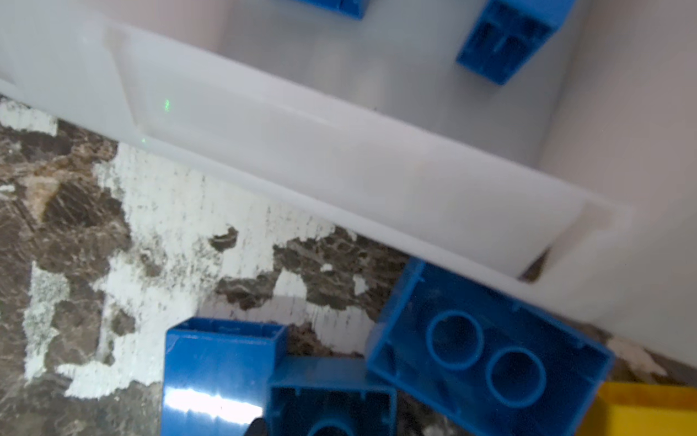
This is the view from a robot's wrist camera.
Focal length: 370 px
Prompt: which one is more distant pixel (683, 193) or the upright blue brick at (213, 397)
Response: the upright blue brick at (213, 397)

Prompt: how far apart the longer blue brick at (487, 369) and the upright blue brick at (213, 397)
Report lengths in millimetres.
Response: 71 millimetres

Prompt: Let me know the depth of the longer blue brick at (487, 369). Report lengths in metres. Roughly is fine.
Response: 0.09 metres

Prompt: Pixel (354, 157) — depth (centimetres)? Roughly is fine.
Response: 7 centimetres

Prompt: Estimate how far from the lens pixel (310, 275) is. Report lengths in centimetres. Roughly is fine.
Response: 11 centimetres

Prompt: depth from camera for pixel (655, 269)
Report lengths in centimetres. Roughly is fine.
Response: 6 centimetres

